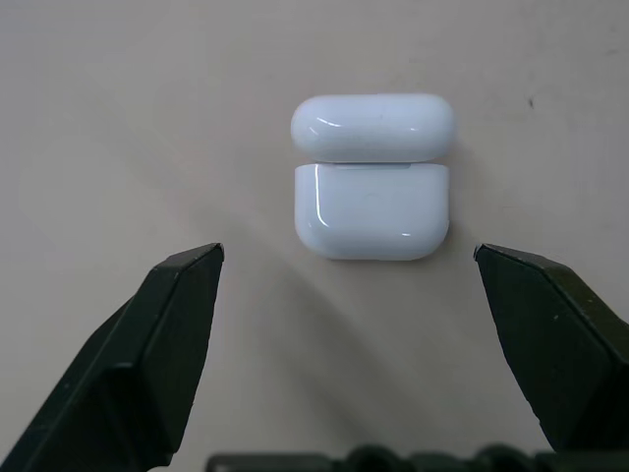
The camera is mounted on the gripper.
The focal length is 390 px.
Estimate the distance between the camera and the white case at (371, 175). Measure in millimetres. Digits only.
114

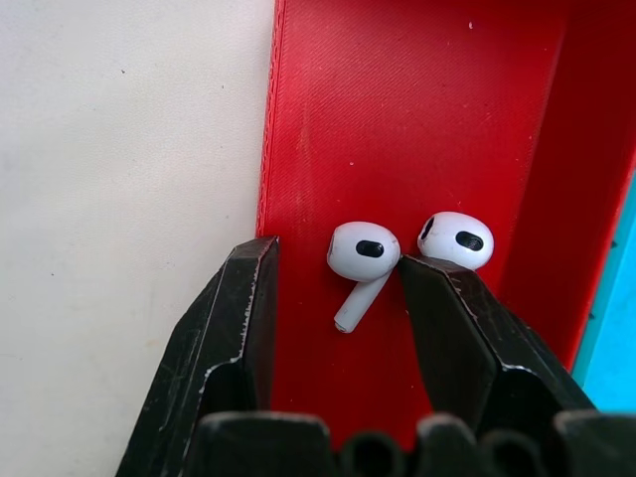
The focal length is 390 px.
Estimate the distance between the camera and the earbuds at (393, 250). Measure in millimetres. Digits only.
95

